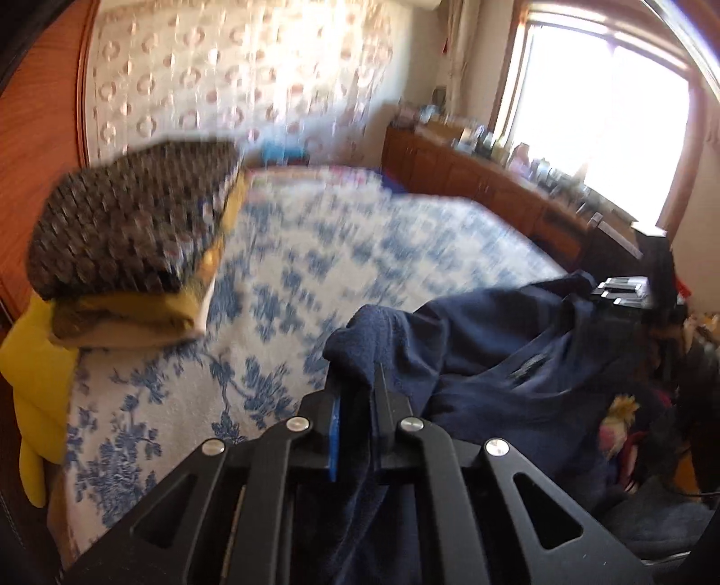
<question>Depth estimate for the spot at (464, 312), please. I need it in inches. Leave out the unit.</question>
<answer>8.6</answer>
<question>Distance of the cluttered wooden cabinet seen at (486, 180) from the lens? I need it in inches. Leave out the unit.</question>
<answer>54.9</answer>
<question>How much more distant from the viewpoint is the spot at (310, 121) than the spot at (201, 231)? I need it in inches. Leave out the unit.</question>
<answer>61.5</answer>
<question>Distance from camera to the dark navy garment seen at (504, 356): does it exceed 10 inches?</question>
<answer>nope</answer>
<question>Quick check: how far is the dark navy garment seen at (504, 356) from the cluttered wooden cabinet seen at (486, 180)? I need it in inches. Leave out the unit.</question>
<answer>61.1</answer>
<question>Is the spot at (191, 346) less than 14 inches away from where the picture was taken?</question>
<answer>yep</answer>
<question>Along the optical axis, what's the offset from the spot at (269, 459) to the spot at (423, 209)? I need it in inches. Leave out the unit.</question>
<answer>16.7</answer>
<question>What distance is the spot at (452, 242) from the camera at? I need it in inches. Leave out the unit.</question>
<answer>15.9</answer>
